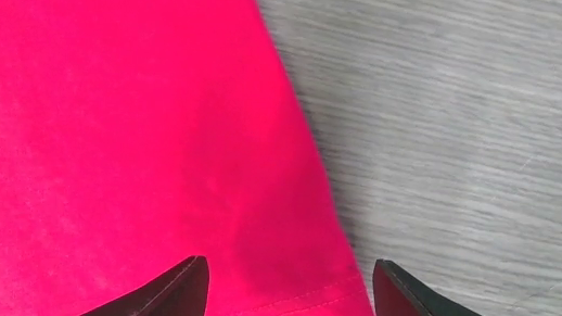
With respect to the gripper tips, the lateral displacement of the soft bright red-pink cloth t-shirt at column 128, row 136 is 0.062m left.
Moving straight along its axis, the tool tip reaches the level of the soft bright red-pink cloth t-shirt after 0.047m.
